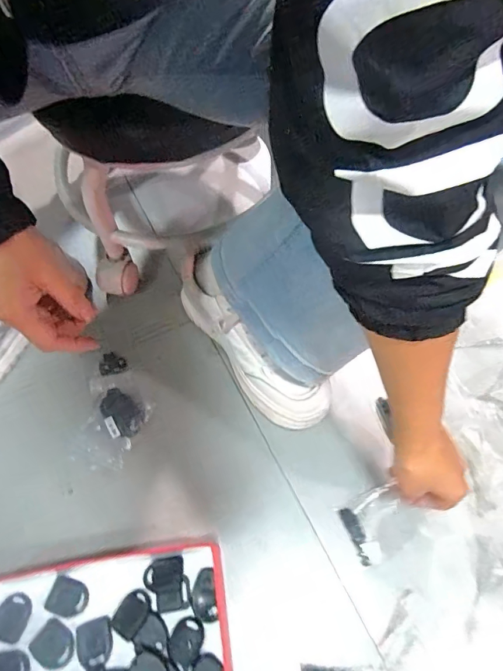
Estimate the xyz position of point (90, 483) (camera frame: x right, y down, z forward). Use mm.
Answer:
(-178, 164, 477)

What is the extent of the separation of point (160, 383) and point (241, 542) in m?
0.204

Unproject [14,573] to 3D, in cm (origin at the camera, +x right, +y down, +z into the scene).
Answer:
(-24.0, 24.1, 43.6)

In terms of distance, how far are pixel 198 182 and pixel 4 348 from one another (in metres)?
0.370

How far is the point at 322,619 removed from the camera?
0.416 meters

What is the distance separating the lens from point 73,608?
415 mm

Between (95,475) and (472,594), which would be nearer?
(472,594)

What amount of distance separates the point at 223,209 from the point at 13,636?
0.574 meters

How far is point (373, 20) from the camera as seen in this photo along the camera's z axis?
14.1 cm

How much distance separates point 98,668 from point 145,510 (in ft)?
0.453

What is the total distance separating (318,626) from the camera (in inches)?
16.28

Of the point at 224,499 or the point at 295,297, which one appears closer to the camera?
the point at 295,297

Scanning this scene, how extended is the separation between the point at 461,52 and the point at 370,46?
31 mm

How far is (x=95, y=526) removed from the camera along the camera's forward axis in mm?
455

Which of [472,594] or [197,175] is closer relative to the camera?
[472,594]

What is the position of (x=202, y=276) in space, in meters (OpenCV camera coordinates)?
(-0.054, -0.065, 0.474)

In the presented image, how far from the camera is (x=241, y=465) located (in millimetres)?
488

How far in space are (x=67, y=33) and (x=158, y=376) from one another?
13.79 inches

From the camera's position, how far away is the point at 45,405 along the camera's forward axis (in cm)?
52.0

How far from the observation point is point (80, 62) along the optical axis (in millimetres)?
337

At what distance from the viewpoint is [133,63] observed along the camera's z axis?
35.0cm

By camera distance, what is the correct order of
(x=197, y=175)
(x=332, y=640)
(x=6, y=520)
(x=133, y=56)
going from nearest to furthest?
1. (x=133, y=56)
2. (x=332, y=640)
3. (x=6, y=520)
4. (x=197, y=175)

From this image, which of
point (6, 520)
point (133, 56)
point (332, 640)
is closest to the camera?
point (133, 56)
